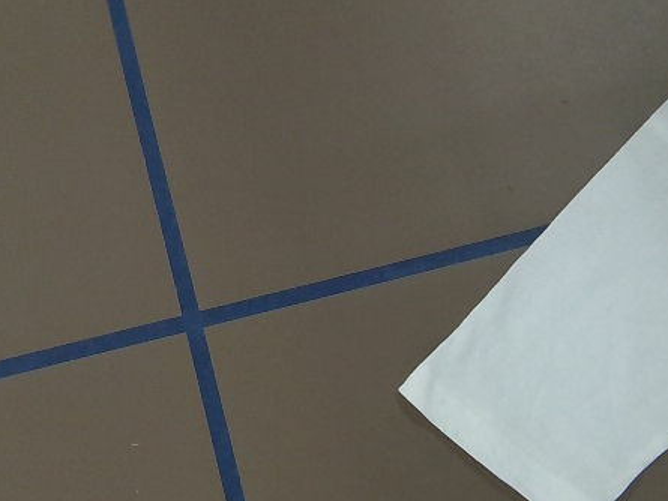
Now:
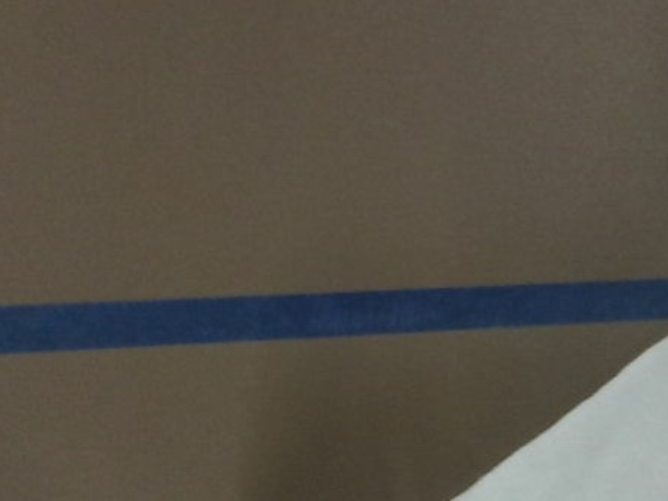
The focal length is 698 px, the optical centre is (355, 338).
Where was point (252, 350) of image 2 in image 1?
[367, 288]
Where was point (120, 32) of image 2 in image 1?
[297, 189]
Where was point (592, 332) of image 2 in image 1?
[494, 257]
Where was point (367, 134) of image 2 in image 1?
[391, 204]
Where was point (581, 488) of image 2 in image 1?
[504, 316]
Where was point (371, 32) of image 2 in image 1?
[384, 168]
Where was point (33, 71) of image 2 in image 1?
[271, 208]
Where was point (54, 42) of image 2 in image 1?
[276, 197]
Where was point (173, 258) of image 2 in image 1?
[332, 261]
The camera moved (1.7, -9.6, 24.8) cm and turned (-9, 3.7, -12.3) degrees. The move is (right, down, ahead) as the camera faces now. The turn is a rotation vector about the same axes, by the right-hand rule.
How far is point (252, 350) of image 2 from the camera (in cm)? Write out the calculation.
In image 1: (367, 288)
Lens distortion: small
Corrected for the turn = (367, 288) rotated by (9, -3.7, 12.3) degrees = (344, 175)
Parallax in y = 175 - 350 = -175 px
Pixels from centre = 175 - 338 = -163 px
Depth = (focal length * move down - pixels from centre * move ahead) / parallax = (698 * (-9.6) - (-163) * 24.8) / (-175) = (-6700.8 - (-4042.4)) / (-175) = -2658.4 / (-175) = 15.2 cm
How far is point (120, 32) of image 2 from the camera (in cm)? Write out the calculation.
In image 1: (297, 189)
Lens distortion: small
Corrected for the turn = (297, 189) rotated by (9, -3.7, 12.3) degrees = (295, 54)
Parallax in x = 295 - 120 = 175 px
Pixels from centre = 295 - 355 = -60 px
Depth = (focal length * move right - pixels from centre * move ahead) / parallax = (698 * 1.7 - (-60) * 24.8) / 175 = (1186.6 - (-1488)) / 175 = 2674.6 / 175 = 15.3 cm
